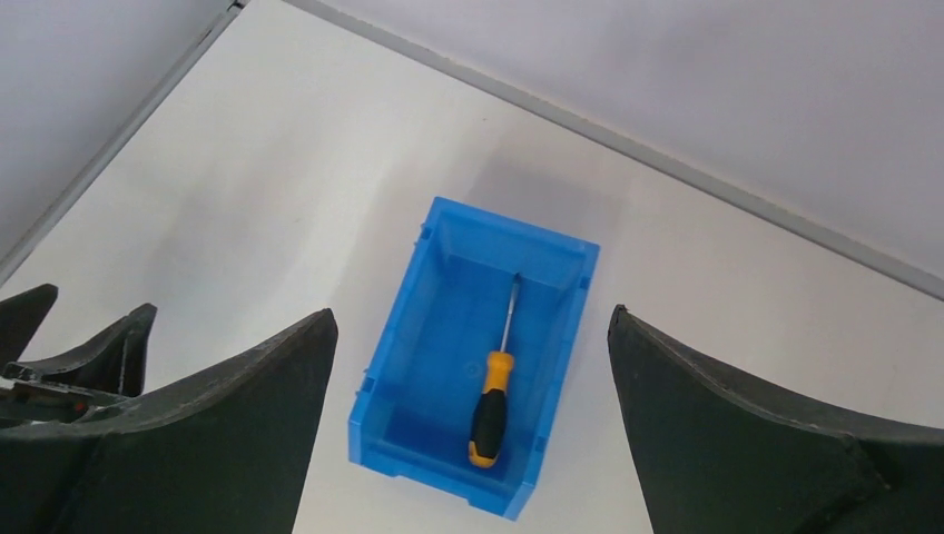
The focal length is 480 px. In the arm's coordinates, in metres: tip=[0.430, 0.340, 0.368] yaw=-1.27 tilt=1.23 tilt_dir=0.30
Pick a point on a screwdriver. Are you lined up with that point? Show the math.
Screwdriver: pixel (490, 407)
Going straight down, the gripper lands at: (477, 399)
Error right in the picture ≈ 0.012 m
Error up in the picture ≈ -0.009 m
Picture right, in the arm's axes = (cos(yaw), sin(yaw)) = (cos(-1.27), sin(-1.27)) = (0.296, -0.955)
Picture up, in the arm's axes = (-sin(yaw), cos(yaw)) = (0.955, 0.296)
Move = error right × picture right + error up × picture up = 0.012 × (0.296, -0.955) + (-0.009) × (0.955, 0.296) = (-0.005, -0.014) m
Target = tip + move = (0.430, 0.340) + (-0.005, -0.014) = (0.425, 0.326) m
Distance to move = √((-0.005)² + (-0.014)²) = 0.015 m
Lined up (within 0.02 m)? 0.015 < 0.02, so yes
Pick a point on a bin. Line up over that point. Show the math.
Bin: pixel (390, 339)
Going straight down, the gripper lands at: (477, 399)
Error right in the picture ≈ -0.069 m
Error up in the picture ≈ 0.039 m
Picture right, in the arm's axes = (cos(yaw), sin(yaw)) = (cos(-1.27), sin(-1.27)) = (0.296, -0.955)
Picture up, in the arm's axes = (-sin(yaw), cos(yaw)) = (0.955, 0.296)
Move = error right × picture right + error up × picture up = -0.069 × (0.296, -0.955) + 0.039 × (0.955, 0.296) = (0.017, 0.077) m
Target = tip + move = (0.430, 0.340) + (0.017, 0.077) = (0.447, 0.417) m
Distance to move = √(0.017² + 0.077²) = 0.079 m
Lined up to begin with (within 0.02 m)? 0.079 ≥ 0.02, so no
